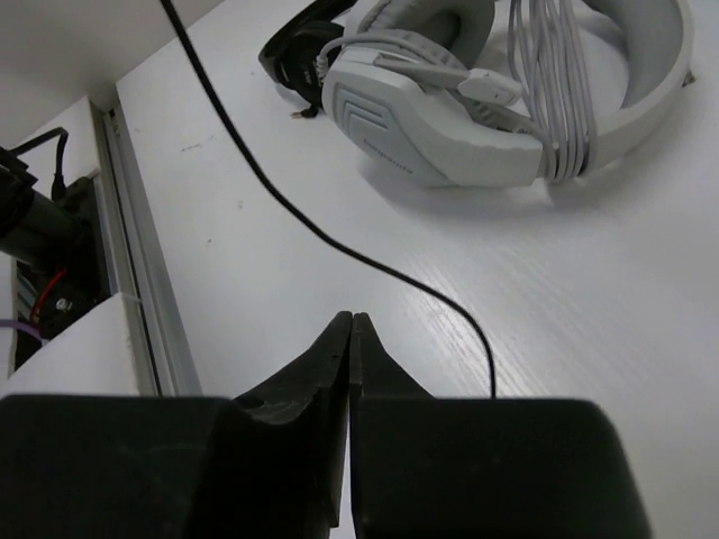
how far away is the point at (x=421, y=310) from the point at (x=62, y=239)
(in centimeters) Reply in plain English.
Straight-line distance, the point at (x=62, y=239) to the point at (x=421, y=310): 35.5 cm.
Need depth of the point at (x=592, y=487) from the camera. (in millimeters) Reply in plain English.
The distance from the camera to the point at (x=592, y=487) is 29 mm.
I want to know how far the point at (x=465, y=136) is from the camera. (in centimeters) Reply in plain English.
From the lens, the point at (x=465, y=136) is about 23.8 cm away.
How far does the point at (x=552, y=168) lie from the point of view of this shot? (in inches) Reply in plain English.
The distance between the lens and the point at (x=552, y=168) is 9.5 in.
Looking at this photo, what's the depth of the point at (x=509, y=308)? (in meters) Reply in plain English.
The z-distance from the camera to the point at (x=509, y=308) is 0.249 m.
